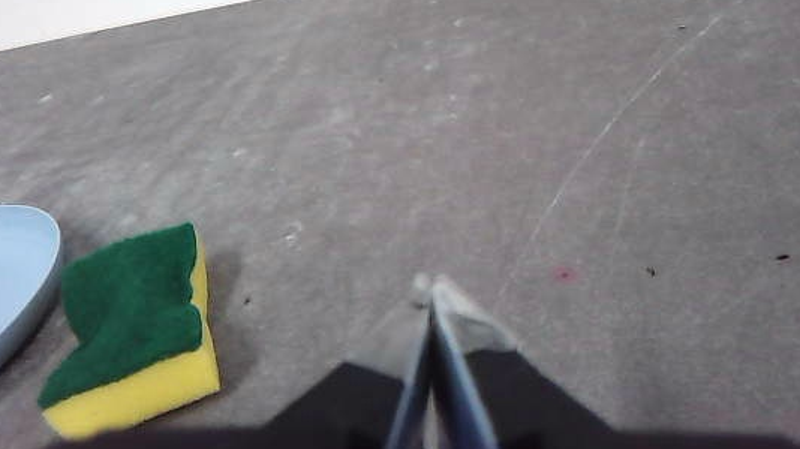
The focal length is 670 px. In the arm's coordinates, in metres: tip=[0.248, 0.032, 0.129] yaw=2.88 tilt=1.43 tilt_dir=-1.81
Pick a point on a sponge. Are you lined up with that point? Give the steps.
Sponge: pixel (134, 331)
Going straight down, the gripper lands: below the image
Gap right in the image ≈ -0.147 m
Gap up in the image ≈ 0.115 m
Image right, in the arm's axes = (cos(yaw), sin(yaw)) = (cos(2.88), sin(2.88)) = (-0.966, 0.259)
Image up, in the arm's axes = (-sin(yaw), cos(yaw)) = (-0.259, -0.966)
Move = gap right × image right + gap up × image up = -0.147 × (-0.966, 0.259) + 0.115 × (-0.259, -0.966) = (0.112, -0.149) m
Goal = tip + move = (0.248, 0.032) + (0.112, -0.149) = (0.360, -0.117) m
Distance to move = √(0.112² + (-0.149)²) = 0.186 m
Lined up (within 0.02 m)? 0.186 ≥ 0.02, so no
